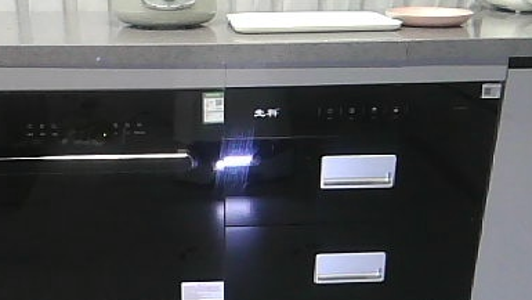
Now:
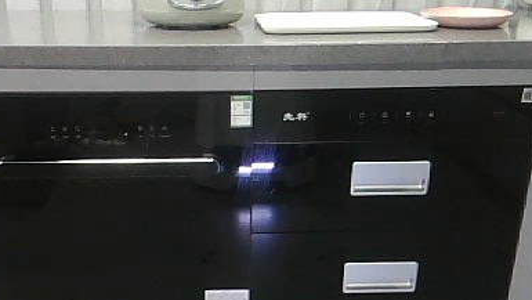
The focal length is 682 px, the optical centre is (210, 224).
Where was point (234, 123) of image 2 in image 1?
[206, 120]
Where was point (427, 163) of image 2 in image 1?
[393, 157]
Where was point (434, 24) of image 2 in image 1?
[398, 23]
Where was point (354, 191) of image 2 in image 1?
[324, 184]
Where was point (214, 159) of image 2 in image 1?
[188, 155]
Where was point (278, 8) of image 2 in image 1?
[250, 9]
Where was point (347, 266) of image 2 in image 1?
[319, 257]
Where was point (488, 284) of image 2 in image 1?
[454, 273]
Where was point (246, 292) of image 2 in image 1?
[221, 284]
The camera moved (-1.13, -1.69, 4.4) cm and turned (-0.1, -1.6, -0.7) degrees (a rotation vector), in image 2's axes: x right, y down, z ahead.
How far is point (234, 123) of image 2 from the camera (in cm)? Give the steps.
Match in image 1: (206, 120)
Lens distortion: small
Without the rotation = (206, 120) rotated by (0.1, 1.6, 0.7) degrees = (226, 119)
Disparity in x = 226 - 234 = -8 px, too small to triangulate
Estimated depth ≈ 138.1 cm
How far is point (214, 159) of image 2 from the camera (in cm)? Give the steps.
Match in image 1: (188, 155)
Lens distortion: small
Without the rotation = (188, 155) rotated by (0.1, 1.6, 0.7) degrees = (208, 154)
Disparity in x = 208 - 214 = -6 px, too small to triangulate
Estimated depth ≈ 140.0 cm
